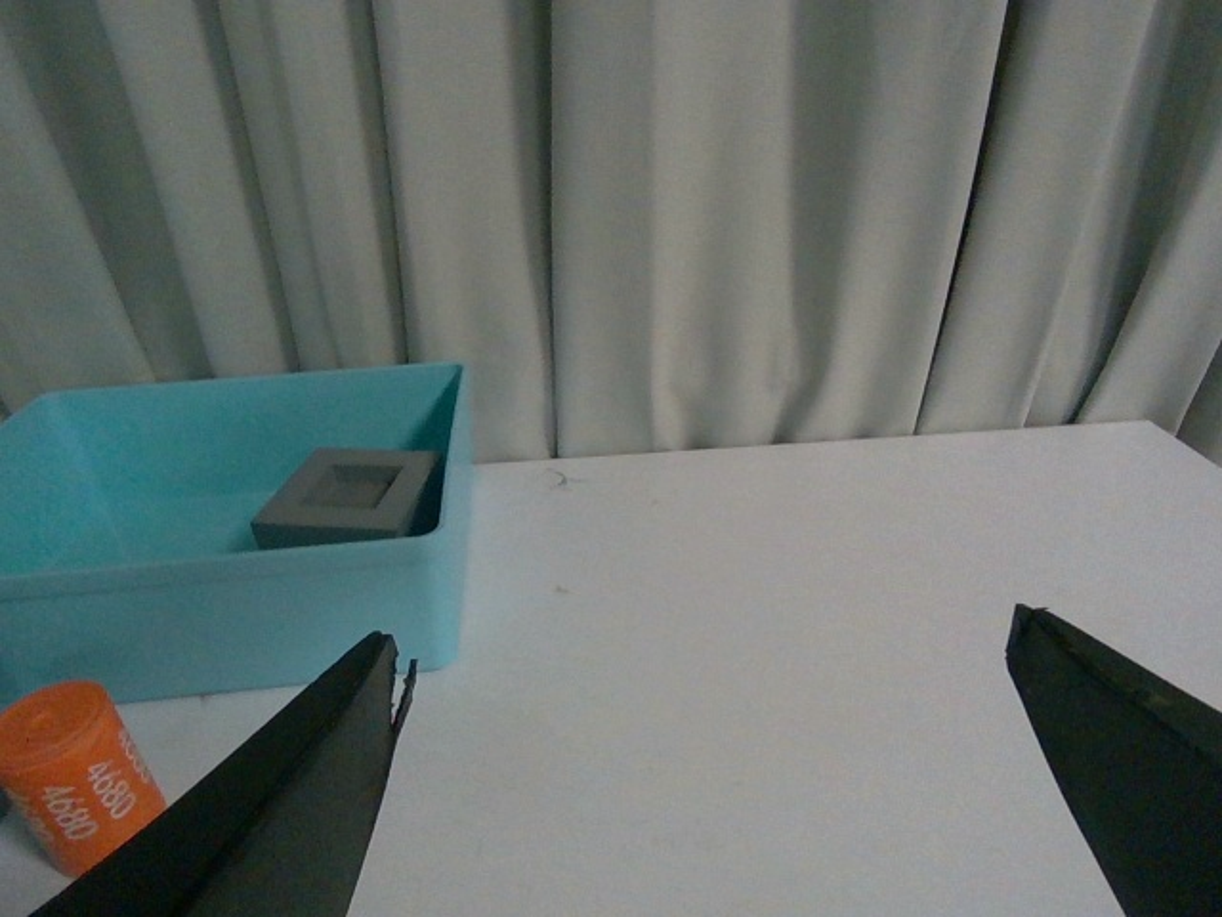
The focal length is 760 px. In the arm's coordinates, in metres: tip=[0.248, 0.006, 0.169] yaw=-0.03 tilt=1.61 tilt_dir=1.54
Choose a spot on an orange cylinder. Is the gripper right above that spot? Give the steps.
Orange cylinder: at (67, 774)
Going straight down, the gripper lands: below the picture
Offset right in the picture ≈ -0.241 m
Offset up in the picture ≈ 0.139 m
Picture right, in the arm's axes = (cos(yaw), sin(yaw)) = (cos(-0.03), sin(-0.03)) = (1.000, -0.030)
Picture up, in the arm's axes = (-sin(yaw), cos(yaw)) = (0.030, 1.000)
Move = offset right · picture right + offset up · picture up = -0.241 · (1.000, -0.030) + 0.139 · (0.030, 1.000) = (-0.237, 0.146) m
Target = tip + move = (0.248, 0.006) + (-0.237, 0.146) = (0.011, 0.152) m
Distance to move = √((-0.237)² + 0.146²) = 0.278 m
Lined up (within 0.02 m)? 0.278 ≥ 0.02, so no
